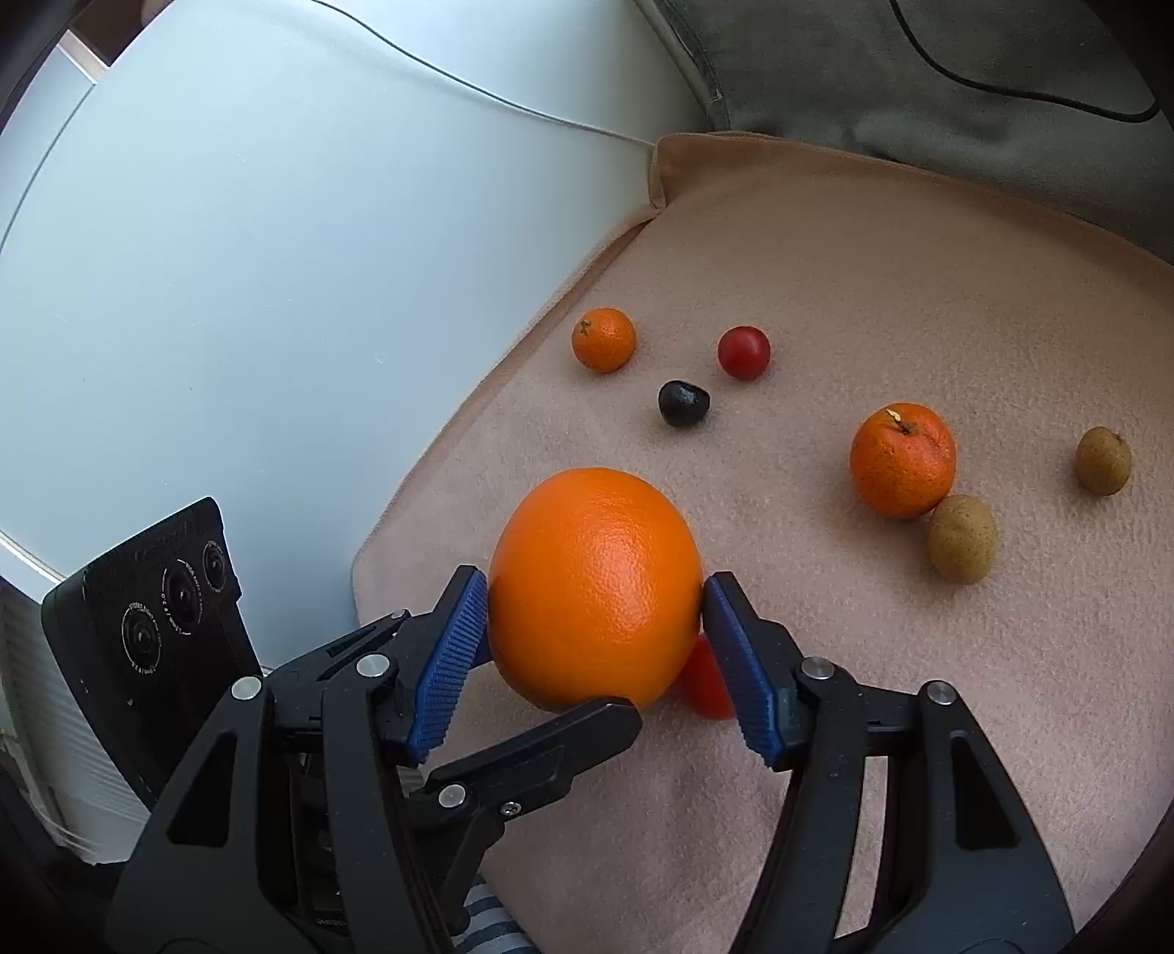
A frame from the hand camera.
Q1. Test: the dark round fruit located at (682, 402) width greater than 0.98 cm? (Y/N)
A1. Y

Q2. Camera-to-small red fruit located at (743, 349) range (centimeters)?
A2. approx. 19 cm

